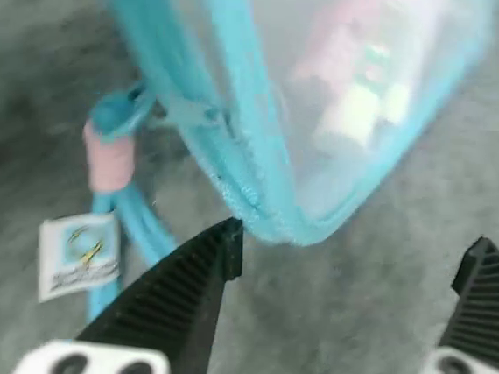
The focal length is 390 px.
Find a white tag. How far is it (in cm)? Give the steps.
Position in the image: (78, 246)
Edge pixels: (72, 216), (81, 289)
Apparent span = √((81 − 72)² + (289 − 216)²) = 74 px
Actual span ≈ 3.0 cm
Distance from the camera = focal length × actual span ÷ apparent span = 390 × 3.0 ÷ 74 = 15.8 cm
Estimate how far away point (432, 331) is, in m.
0.22
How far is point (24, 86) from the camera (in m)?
0.16
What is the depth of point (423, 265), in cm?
22.0
